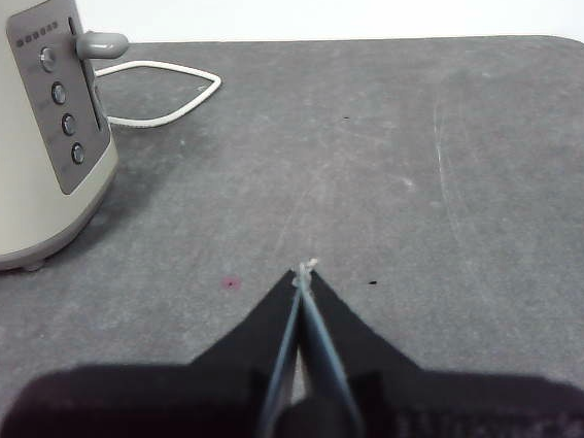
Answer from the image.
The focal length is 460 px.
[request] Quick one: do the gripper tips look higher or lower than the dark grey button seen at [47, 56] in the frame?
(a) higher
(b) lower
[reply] b
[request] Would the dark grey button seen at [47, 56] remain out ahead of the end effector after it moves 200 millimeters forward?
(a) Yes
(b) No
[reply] b
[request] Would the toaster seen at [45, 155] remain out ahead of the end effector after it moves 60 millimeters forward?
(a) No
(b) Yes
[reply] b
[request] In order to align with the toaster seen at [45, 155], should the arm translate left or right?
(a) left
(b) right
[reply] a
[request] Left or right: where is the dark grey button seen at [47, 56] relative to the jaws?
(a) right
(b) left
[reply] b
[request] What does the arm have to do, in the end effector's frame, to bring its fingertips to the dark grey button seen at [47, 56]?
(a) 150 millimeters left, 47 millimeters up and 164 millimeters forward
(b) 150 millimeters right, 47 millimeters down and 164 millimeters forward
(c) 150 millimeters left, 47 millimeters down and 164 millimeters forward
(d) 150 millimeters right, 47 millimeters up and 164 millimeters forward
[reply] a
